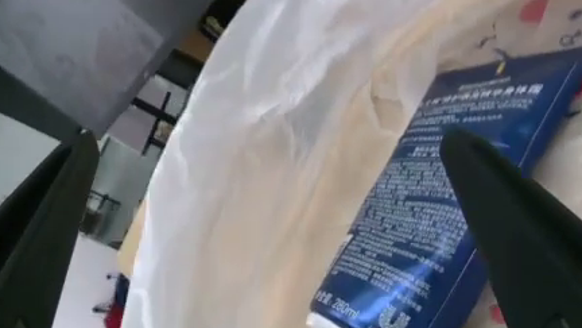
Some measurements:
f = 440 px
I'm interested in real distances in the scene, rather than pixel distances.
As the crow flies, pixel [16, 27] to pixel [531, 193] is 736mm.
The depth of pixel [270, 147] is 274mm.
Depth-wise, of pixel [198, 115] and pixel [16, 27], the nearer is pixel [198, 115].
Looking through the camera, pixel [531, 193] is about 96mm away.
